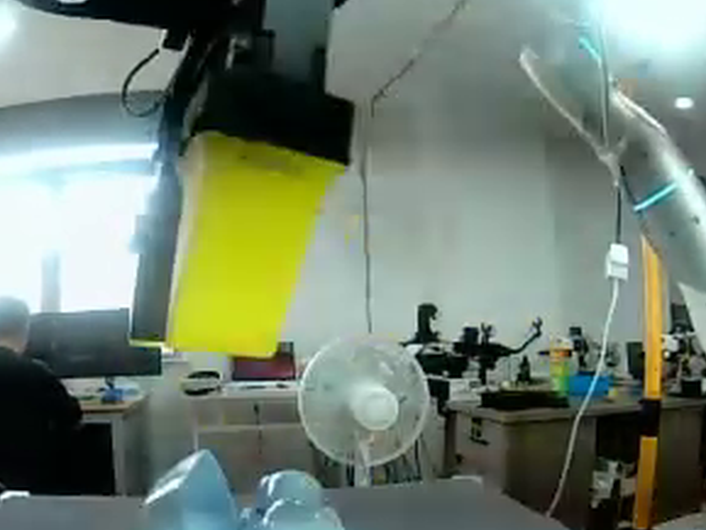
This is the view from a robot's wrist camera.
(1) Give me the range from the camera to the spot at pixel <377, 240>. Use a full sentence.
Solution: The camera is separated from the spot at pixel <377, 240> by 9.8 ft.
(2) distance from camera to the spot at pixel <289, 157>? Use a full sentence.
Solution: In camera coordinates, the spot at pixel <289, 157> has a depth of 0.3 ft.
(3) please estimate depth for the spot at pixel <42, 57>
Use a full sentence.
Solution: Measured from the camera, the spot at pixel <42, 57> is 7.4 ft away.
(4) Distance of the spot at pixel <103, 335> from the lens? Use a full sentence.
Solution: Looking through the camera, the spot at pixel <103, 335> is about 7.1 ft away.
